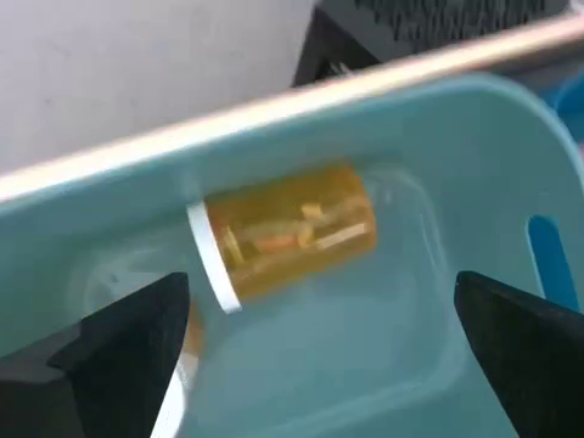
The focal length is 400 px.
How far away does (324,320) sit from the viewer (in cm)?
18.9

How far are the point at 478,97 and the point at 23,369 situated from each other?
12.7cm

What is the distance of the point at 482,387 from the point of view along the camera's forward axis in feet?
0.575

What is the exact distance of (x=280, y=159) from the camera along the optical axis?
13.6 centimetres

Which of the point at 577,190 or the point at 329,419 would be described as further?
the point at 329,419

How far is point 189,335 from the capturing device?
0.557 feet

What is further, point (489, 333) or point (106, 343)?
point (489, 333)

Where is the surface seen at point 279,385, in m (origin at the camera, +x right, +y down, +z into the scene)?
(-0.006, 0.080, 0.187)

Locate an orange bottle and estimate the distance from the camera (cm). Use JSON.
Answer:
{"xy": [286, 231], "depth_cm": 15.2}

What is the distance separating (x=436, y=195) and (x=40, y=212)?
155 millimetres

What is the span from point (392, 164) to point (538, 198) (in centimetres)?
6.6

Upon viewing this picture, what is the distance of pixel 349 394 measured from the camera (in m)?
0.190

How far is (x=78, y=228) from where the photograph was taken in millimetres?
139

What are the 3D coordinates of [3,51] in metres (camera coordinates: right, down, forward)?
(-0.705, -0.408, 0.948)

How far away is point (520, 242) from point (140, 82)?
1.014m

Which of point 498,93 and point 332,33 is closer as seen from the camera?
point 498,93

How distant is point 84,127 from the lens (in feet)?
3.176

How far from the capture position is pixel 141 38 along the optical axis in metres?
0.974
